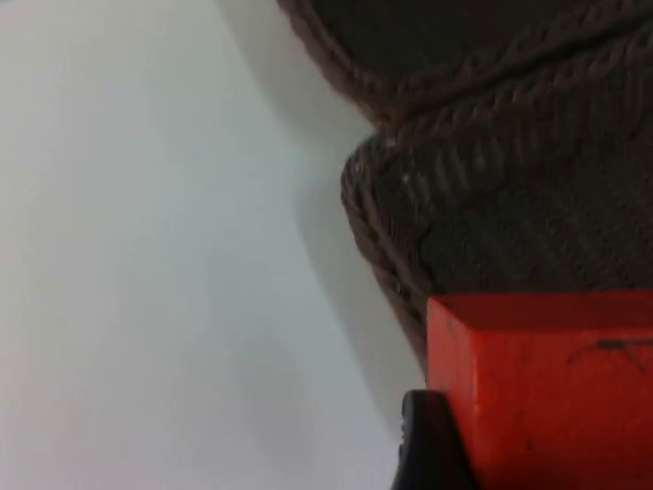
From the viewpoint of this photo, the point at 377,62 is 41.4 centimeters away.
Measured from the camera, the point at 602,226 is 36.5 centimeters away.
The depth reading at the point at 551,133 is 36.8 centimeters.
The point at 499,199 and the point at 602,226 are 5.8 centimeters apart.
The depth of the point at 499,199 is 37.3 centimeters.
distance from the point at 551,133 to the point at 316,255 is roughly 14.9 centimeters
